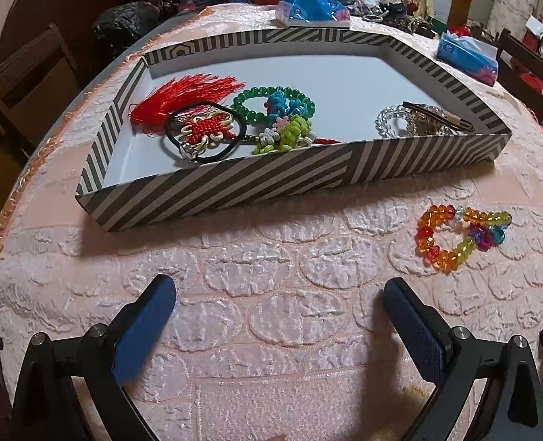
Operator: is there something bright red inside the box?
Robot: yes, there is.
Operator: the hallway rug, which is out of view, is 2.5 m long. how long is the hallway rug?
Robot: the hallway rug is 2.5 m long.
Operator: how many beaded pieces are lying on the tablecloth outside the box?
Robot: there's just one beaded piece outside the box.
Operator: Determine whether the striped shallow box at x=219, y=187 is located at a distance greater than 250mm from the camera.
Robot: no
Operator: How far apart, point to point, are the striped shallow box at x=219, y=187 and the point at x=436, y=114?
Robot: 177mm
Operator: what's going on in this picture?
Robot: a two-fingered gripper is over a table with a quilted pinkish cover, near a beaded piece and a shallow box holding some jewelry-like items.
